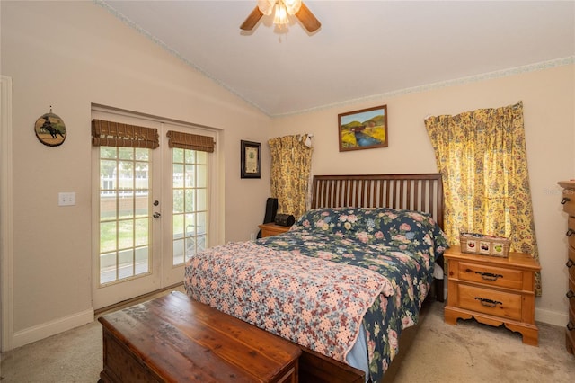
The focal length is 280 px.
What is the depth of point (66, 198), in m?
2.46
